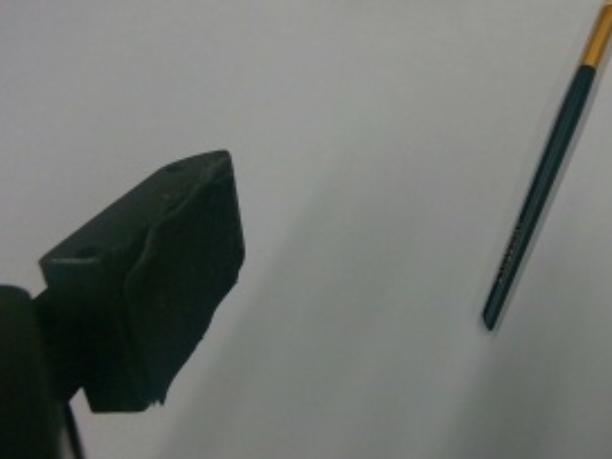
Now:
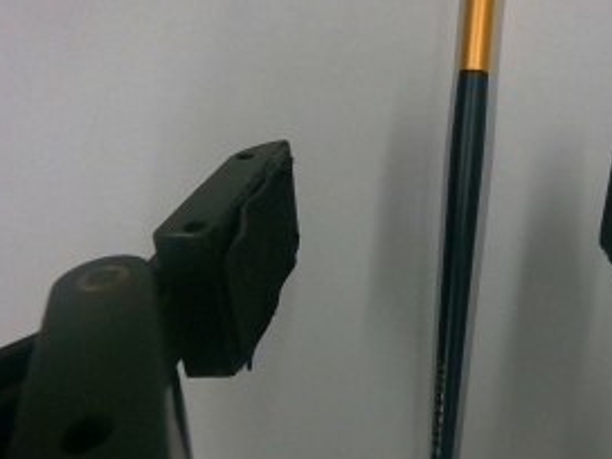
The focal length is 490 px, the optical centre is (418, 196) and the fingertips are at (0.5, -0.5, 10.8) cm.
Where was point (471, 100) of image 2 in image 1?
[576, 96]
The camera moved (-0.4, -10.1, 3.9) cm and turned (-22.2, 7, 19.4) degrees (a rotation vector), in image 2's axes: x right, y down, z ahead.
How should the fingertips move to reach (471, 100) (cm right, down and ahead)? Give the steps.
Match in image 1: (576, 96)
Lens distortion: small
Corrected for the turn = (576, 96) rotated by (22.2, -7, -19.4) degrees = (452, -169)
Parallax in y = -169 - 100 = -269 px
Pixels from centre = -169 - 196 = -365 px
Depth = (focal length · move down - pixels from centre · move ahead) / parallax = (490 · (-10.1) - (-365) · 3.9) / (-269) = (-4949 - (-1423.5)) / (-269) = -3525.5 / (-269) = 13.1 cm
Right of the camera = (x - centre x) · depth / focal length = (471 - 418) · 13.1 / 490 = 1.4 cm
Down from the camera = (y - centre y) · depth / focal length = (100 - 196) · 13.1 / 490 = -2.6 cm
From the fingertips = (right, down, depth) - fingertips = (1.4, -2.6, 13.1) - (0.5, -0.5, 10.8) = (0.9, -2.1, 2.3) cm
Between the fingers? no
